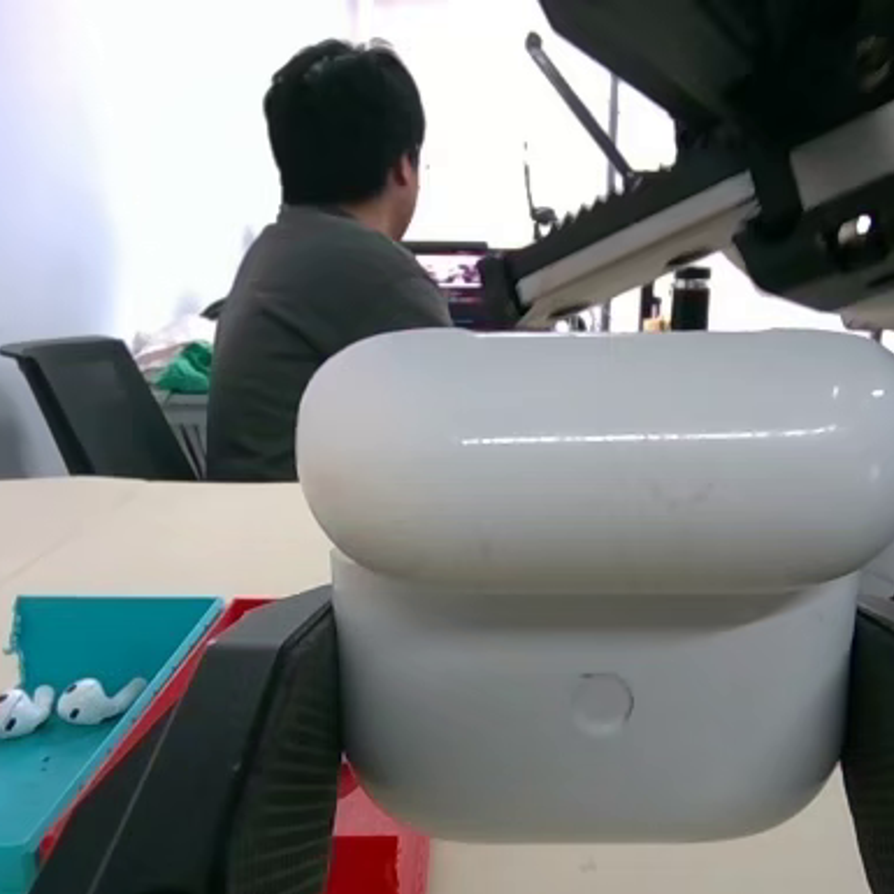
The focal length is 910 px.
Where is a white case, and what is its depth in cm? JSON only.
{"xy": [604, 616], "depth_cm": 8.3}
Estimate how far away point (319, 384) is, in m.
0.082
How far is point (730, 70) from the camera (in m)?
0.108
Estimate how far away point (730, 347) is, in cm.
8.0
